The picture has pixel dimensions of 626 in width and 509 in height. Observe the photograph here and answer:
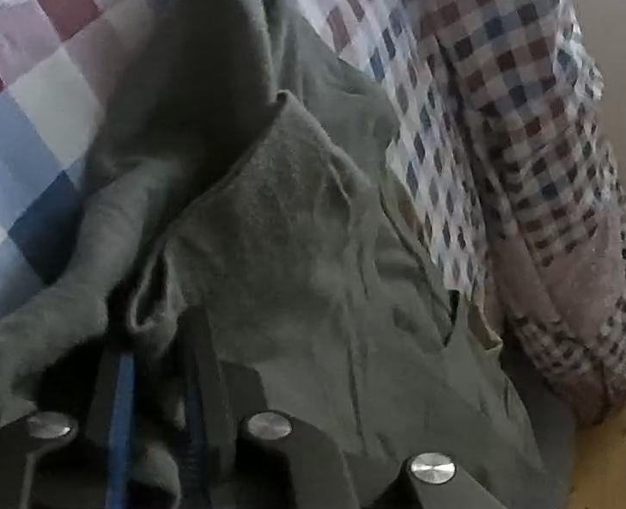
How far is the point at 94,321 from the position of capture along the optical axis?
0.093 metres

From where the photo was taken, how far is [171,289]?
0.366 ft

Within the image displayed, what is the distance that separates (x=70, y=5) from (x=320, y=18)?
0.623 ft

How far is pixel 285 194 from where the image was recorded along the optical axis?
14.6 cm

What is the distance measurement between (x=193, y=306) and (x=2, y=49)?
77mm

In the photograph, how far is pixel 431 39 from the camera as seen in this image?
56.5 cm

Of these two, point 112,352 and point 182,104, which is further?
point 182,104

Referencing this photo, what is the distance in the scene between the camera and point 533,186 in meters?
0.743

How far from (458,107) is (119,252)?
0.630 metres

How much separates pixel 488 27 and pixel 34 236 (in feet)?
1.992

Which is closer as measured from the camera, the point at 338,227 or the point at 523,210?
the point at 338,227

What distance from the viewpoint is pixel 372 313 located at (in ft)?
0.917

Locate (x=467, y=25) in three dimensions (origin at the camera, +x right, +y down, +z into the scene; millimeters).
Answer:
(200, -258, 574)

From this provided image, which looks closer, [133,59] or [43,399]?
[43,399]

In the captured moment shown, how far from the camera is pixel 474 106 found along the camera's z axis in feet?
2.163

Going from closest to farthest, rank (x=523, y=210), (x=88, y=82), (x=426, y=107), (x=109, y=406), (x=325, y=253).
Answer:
(x=109, y=406)
(x=88, y=82)
(x=325, y=253)
(x=426, y=107)
(x=523, y=210)

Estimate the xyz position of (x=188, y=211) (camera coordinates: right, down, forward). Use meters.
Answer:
(-0.029, -0.010, 0.120)

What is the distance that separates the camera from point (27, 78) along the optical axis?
0.360ft

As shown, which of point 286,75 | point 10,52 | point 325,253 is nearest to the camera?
point 10,52

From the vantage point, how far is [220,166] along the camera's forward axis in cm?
14.1

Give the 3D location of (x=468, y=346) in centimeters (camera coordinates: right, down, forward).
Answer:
(12.8, 7.4, 41.0)

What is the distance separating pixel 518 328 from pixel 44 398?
3.434ft

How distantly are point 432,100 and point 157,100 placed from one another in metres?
0.449
